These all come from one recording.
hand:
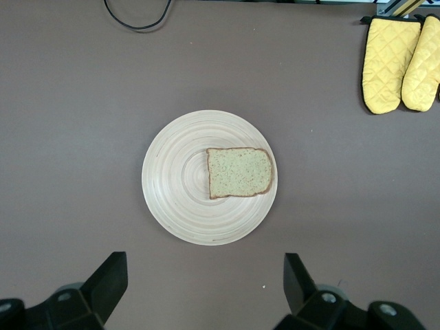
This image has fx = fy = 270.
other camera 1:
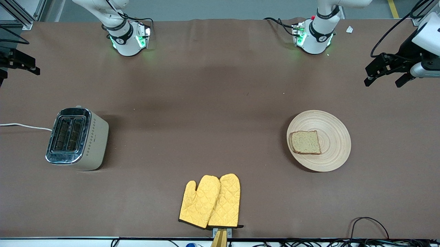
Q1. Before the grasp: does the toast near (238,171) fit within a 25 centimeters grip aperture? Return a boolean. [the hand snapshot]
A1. true

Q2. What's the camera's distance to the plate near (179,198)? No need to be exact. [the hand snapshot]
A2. It's roughly 61 centimeters from the lens.

